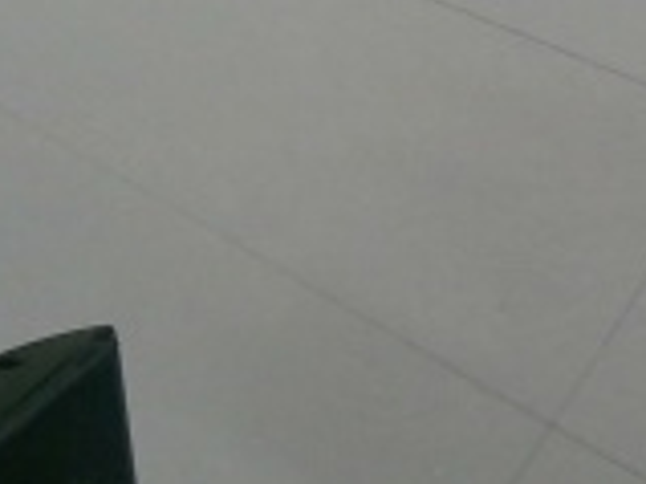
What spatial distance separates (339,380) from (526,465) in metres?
0.047

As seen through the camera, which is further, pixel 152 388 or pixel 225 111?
pixel 225 111

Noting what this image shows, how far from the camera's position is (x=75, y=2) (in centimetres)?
29.5

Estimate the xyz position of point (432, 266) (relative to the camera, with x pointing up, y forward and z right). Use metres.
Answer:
(-0.006, 0.209, 0.027)

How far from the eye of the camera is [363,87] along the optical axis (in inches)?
9.69

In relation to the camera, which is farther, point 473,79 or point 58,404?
point 473,79

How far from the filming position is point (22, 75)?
0.926 feet

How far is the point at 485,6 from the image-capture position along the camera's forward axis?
25.1cm

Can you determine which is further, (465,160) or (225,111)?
(225,111)

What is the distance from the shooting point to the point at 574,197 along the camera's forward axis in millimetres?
209

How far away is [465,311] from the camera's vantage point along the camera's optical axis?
20.1cm

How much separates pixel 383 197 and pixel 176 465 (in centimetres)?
8.1

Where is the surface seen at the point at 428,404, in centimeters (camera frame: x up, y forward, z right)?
(-3.6, 19.1, 2.3)

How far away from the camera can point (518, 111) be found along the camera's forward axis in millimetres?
228

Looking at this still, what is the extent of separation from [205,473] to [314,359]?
0.113 feet

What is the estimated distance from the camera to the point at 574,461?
0.573 ft

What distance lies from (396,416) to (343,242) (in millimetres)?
49

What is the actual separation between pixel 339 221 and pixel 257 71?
59mm

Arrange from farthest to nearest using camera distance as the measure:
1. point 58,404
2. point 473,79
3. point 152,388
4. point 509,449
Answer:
1. point 473,79
2. point 152,388
3. point 509,449
4. point 58,404

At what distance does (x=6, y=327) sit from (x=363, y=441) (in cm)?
9.8

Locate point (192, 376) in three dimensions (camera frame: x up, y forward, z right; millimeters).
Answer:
(-31, 211, -29)

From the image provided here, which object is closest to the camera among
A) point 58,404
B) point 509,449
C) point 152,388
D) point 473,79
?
point 58,404

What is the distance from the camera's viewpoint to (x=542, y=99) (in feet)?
0.747
